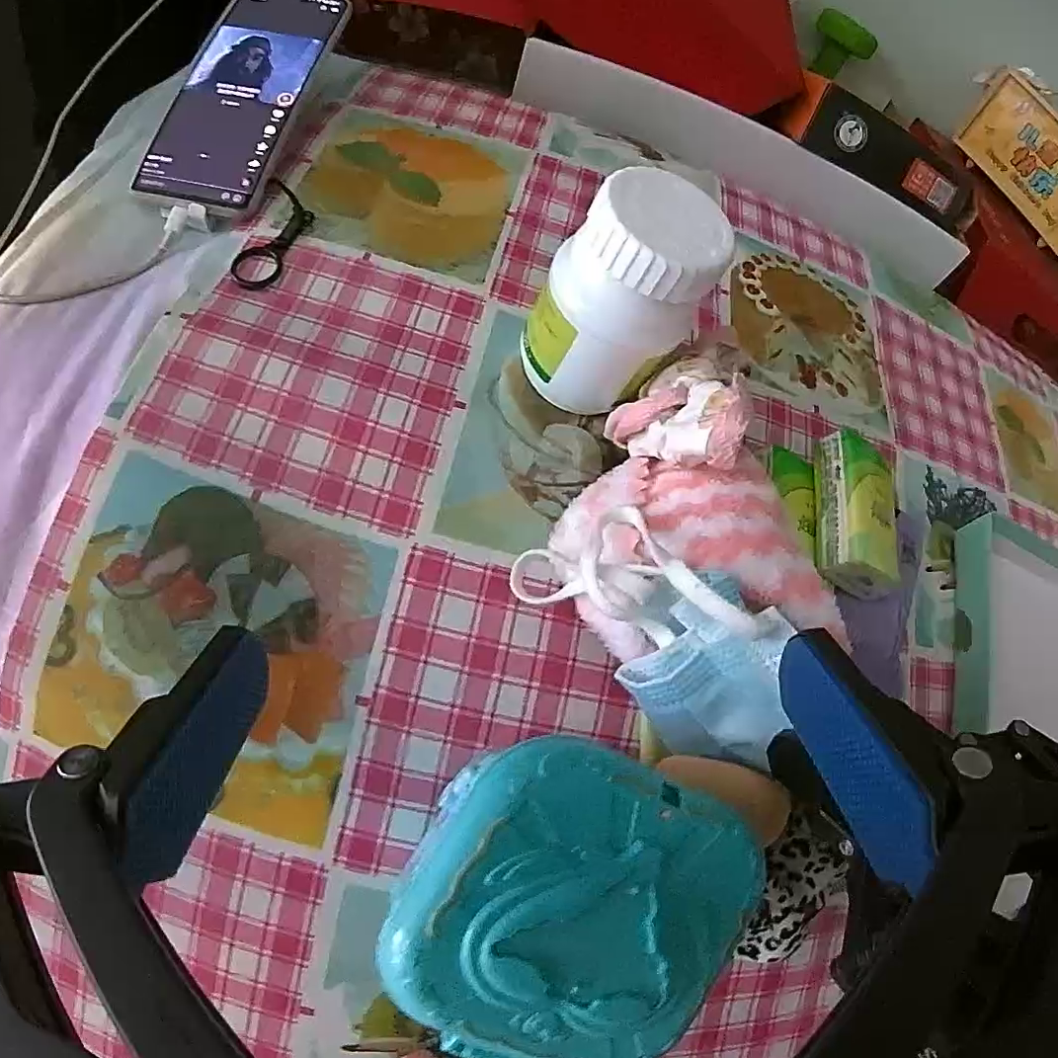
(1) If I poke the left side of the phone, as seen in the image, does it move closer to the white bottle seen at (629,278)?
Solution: Yes.
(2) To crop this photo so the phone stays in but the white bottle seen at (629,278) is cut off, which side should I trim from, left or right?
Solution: Right.
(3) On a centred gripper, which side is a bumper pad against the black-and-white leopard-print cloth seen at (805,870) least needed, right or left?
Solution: Left.
